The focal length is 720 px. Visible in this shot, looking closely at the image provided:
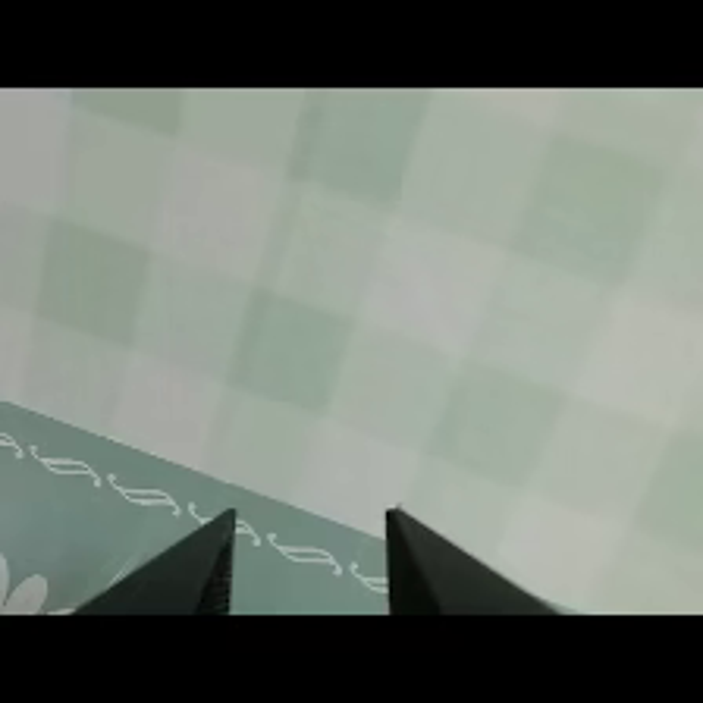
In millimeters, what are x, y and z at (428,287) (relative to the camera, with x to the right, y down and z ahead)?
(44, -37, 256)

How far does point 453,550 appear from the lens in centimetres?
16.4

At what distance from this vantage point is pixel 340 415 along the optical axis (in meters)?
0.278

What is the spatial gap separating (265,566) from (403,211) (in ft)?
0.514

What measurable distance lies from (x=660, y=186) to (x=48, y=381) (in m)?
0.236

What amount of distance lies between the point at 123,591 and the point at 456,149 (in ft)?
0.583

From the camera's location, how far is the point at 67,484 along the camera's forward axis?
0.310 metres

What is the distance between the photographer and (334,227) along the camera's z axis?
0.255 m

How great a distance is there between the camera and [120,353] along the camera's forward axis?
28.5cm

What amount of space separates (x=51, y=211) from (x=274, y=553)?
16.2 cm

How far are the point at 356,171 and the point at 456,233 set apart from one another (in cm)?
4.1

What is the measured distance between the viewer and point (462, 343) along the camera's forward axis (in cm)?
26.0

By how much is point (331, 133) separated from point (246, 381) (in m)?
0.096

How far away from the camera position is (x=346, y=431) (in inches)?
11.00

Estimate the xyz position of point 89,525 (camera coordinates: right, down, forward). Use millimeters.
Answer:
(-94, 59, 315)

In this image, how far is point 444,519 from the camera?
284mm

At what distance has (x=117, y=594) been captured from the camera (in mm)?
138

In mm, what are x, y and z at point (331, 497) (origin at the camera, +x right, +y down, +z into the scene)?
(11, 43, 290)
